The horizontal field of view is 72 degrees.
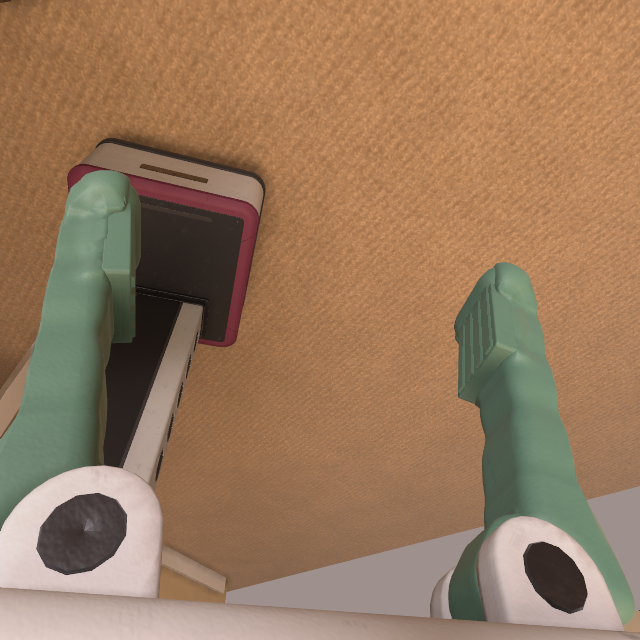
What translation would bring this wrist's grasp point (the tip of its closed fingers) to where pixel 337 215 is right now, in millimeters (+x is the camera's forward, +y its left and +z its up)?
(1044, -49, 264)

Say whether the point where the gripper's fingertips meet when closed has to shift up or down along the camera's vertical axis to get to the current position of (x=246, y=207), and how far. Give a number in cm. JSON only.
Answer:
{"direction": "up", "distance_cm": 21.6}

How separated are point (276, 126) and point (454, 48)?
0.422 m

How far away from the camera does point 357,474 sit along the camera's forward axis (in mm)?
2009

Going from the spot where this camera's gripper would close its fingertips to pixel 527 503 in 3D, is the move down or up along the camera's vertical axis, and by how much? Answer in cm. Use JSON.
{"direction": "down", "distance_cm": 5.1}

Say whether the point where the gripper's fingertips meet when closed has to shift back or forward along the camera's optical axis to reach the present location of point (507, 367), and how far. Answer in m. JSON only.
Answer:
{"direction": "back", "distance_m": 0.028}

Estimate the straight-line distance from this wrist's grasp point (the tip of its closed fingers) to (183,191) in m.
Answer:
0.836

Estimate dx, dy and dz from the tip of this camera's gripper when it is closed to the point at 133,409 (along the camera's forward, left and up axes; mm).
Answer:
(647, 333, -179)

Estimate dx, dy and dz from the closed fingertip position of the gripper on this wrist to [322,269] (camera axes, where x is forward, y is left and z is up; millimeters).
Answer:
(1154, -9, 131)

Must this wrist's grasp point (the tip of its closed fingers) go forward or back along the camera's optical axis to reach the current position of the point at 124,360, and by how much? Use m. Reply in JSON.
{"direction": "forward", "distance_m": 0.724}

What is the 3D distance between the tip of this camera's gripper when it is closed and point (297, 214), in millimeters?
1075

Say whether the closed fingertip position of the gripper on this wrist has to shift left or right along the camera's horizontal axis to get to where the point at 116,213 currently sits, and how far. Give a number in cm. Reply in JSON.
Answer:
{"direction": "left", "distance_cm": 4.8}

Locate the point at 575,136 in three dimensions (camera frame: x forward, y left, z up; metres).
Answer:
(1.057, -0.620, 0.445)

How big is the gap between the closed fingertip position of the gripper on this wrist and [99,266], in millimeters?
63

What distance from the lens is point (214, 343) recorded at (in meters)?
1.144

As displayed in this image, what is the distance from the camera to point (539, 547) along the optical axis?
0.214 feet

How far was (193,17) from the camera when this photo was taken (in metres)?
0.892

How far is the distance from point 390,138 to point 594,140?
0.500 m

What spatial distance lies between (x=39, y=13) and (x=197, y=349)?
95.2 cm

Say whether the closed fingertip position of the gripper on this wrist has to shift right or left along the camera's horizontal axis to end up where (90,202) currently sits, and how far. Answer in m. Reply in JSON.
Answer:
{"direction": "left", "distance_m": 0.054}
